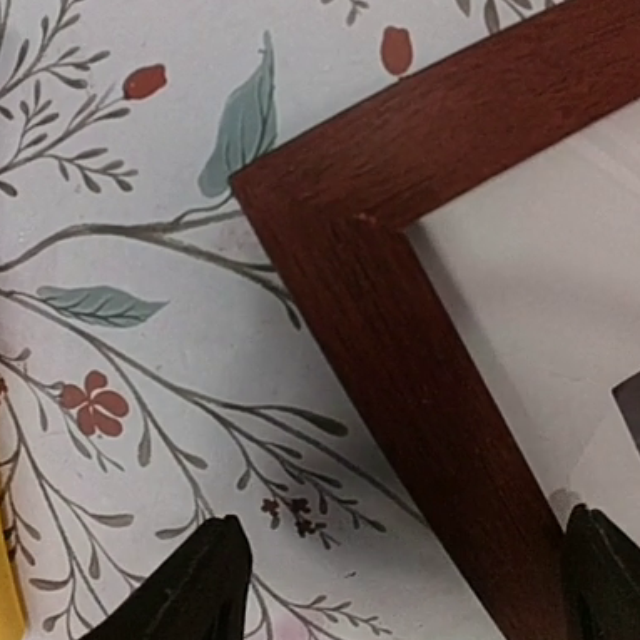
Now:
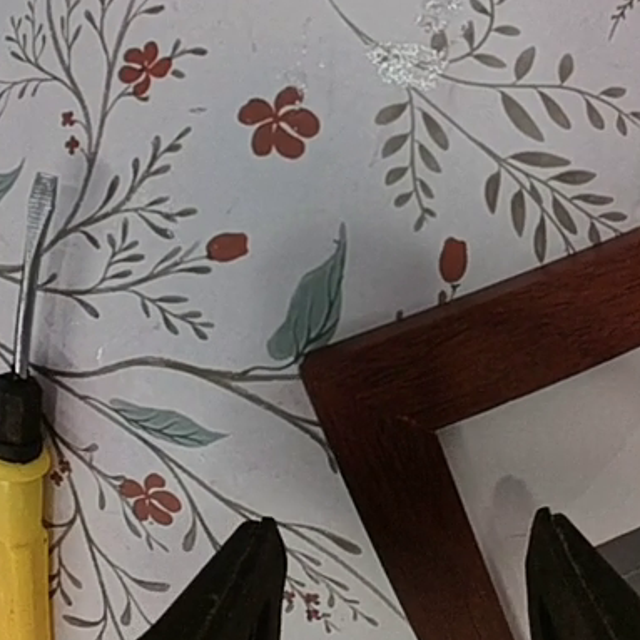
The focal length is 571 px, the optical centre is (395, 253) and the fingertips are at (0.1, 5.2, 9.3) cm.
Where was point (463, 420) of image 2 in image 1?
[436, 209]
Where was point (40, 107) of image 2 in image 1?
out of view
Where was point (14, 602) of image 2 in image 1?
out of view
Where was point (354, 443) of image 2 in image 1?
[305, 260]
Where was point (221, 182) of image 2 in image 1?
[133, 18]
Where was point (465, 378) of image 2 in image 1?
[427, 156]
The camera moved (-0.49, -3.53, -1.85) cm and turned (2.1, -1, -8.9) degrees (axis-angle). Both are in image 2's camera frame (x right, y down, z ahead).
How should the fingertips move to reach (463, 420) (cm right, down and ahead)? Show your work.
Match in image 1: (436, 209)
Lens distortion: small
Corrected for the turn = (436, 209) rotated by (-2.1, 1, 8.9) degrees = (451, 238)
Shift in y = 238 − 420 = -182 px
Pixels from centre = 238 − 253 = -15 px
Depth = (focal length × move down − pixels from centre × move ahead) ÷ shift = (571 × (-3.53) − (-15) × (-1.85)) ÷ (-182) = (-2015.63 − 27.75) ÷ (-182) = -2043.38 ÷ (-182) = 11.2 cm
Right of the camera = (x − centre x) × depth ÷ focal length = (463 − 395) × 11.2 ÷ 571 = 1.3 cm
Down from the camera = (y − centre y) × depth ÷ focal length = (420 − 253) × 11.2 ÷ 571 = 3.3 cm
From the fingertips = (right, down, depth) − fingertips = (1.3, 3.3, 11.2) − (0.1, 5.2, 9.3) = (1.2, -1.9, 1.9) cm
Between the fingers? no
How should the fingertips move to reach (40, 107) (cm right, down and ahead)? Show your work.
Match in image 1: out of view, so can't triangulate
Estimated depth ≈ 11.7 cm
Right of the camera ≈ -8.6 cm
Down from the camera ≈ -3.5 cm
From the fingertips = (right, down, depth) − fingertips = (-8.6, -3.5, 11.7) − (0.1, 5.2, 9.3) = (-8.7, -8.7, 2.4) cm
Between the fingers? no
